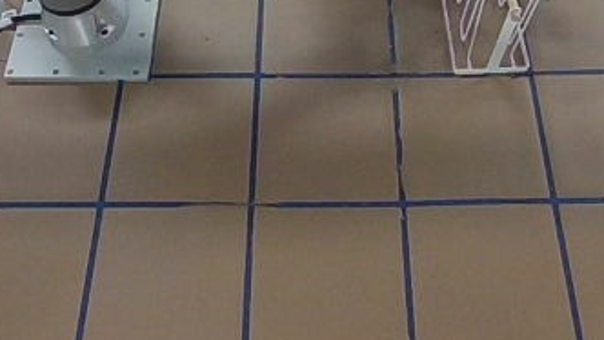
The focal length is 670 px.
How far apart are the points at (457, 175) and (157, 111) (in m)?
0.514
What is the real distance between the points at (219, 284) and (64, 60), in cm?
49.4
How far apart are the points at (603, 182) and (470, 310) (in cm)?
30.6
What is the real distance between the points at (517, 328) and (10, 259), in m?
0.762
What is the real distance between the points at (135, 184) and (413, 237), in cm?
45.1
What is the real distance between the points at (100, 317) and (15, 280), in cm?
14.7
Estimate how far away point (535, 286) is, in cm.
99.4
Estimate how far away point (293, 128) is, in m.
1.132
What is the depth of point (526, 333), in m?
0.959
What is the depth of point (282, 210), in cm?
105.7
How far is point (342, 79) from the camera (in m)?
1.178
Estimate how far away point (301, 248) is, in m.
1.027
